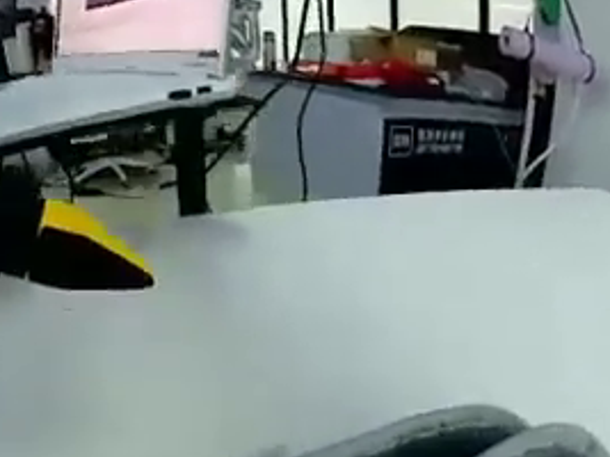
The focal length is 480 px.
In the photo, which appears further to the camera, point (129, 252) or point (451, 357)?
point (451, 357)

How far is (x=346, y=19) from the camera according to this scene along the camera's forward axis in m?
4.248

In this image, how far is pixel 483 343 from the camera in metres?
0.288

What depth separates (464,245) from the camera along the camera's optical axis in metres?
0.438

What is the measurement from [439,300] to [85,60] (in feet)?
1.367

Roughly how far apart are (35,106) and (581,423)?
40.6 centimetres

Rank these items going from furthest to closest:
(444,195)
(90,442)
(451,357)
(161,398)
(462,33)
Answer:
(462,33) → (444,195) → (451,357) → (161,398) → (90,442)

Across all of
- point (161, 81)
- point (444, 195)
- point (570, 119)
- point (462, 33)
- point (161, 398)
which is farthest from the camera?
point (462, 33)

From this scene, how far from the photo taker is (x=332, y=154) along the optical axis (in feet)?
7.314

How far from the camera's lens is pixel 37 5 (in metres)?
4.124

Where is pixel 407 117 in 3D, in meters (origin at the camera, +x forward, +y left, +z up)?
(1.927, -0.438, 0.461)

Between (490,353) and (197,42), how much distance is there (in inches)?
11.66

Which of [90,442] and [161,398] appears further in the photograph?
[161,398]

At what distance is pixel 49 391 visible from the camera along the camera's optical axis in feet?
0.687

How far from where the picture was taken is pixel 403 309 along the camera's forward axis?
320mm

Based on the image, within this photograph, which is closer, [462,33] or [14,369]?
[14,369]

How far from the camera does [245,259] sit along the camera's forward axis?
0.374 m

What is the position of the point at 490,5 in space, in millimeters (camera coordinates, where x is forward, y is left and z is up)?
(2840, -1325, 1518)

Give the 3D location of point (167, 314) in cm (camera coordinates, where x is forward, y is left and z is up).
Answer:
(29.1, 8.7, -5.4)

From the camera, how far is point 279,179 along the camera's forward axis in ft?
8.818

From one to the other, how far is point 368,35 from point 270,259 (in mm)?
2016

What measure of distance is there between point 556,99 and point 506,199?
1944mm

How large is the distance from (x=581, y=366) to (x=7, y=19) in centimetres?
295.4
